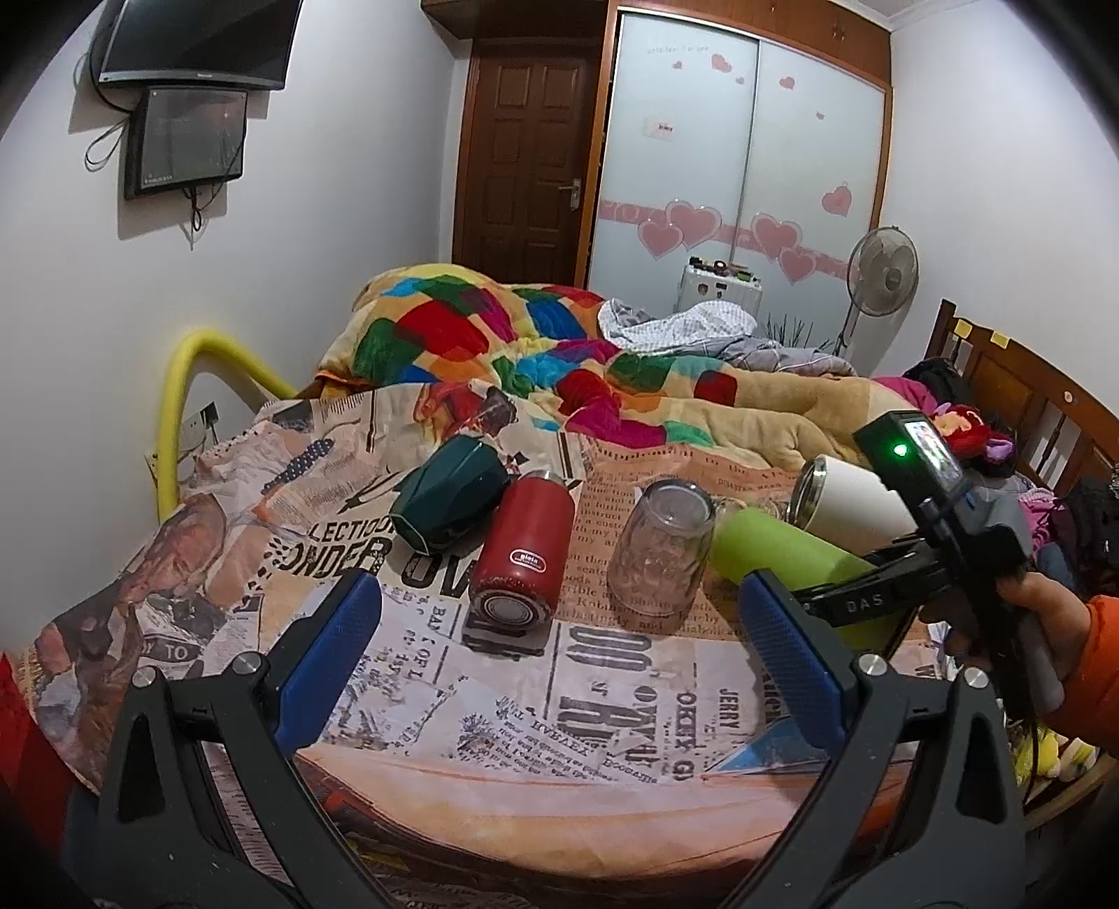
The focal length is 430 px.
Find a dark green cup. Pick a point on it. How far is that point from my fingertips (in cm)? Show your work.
Where the fingertips would meet: pixel (559, 563), depth ~ 13.1 cm
Dark green cup: pixel (447, 489), depth ~ 31.0 cm
Forward = object depth - fingertip depth = 31.0 - 13.1 = 17.9 cm
Right of the fingertips ~ -8.3 cm
Down from the fingertips ~ -0.7 cm
Straight-line distance = sqrt(forward**2 + right**2 + down**2) = sqrt(17.9**2 + (-8.3)**2 + (-0.7)**2) = 19.7 cm
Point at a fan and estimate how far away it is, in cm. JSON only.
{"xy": [882, 273], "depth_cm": 129.8}
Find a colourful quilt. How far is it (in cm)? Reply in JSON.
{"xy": [531, 335], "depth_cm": 94.5}
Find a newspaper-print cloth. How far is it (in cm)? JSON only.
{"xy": [615, 699], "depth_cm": 24.0}
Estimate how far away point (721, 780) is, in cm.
19.0
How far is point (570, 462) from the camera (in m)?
0.584
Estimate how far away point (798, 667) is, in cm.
7.6
